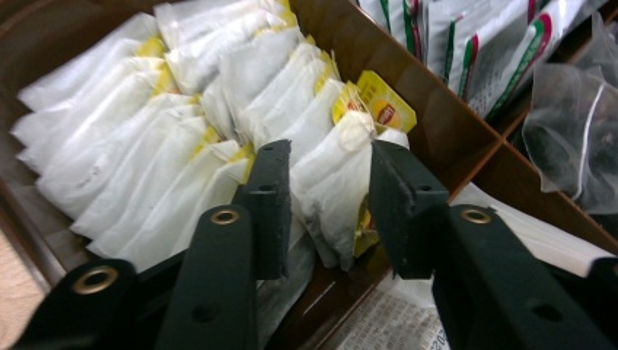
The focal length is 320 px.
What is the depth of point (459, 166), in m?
0.119
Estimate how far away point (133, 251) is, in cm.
9.4
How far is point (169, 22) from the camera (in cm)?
12.0
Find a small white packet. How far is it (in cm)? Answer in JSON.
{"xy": [54, 88], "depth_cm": 10.0}
